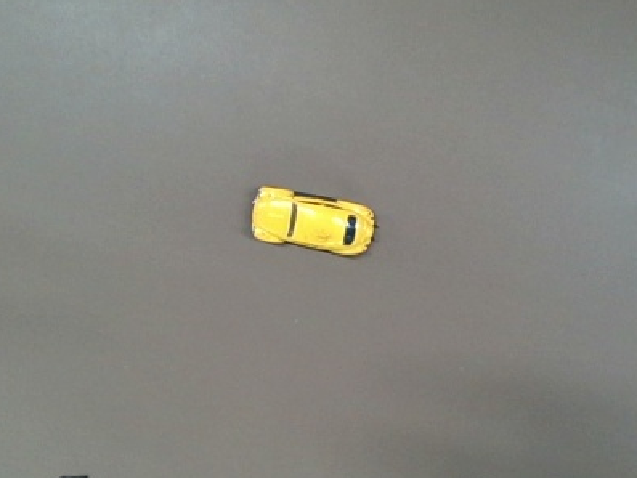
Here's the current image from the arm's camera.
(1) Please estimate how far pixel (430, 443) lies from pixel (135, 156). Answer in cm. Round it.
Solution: 38 centimeters.
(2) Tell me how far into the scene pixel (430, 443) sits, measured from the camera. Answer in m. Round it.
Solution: 0.58 meters.
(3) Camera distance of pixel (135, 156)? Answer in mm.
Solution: 571 millimeters.
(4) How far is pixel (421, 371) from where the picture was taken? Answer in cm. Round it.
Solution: 57 centimeters.
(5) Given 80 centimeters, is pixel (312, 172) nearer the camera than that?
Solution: Yes.
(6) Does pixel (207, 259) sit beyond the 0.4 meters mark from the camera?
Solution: Yes.
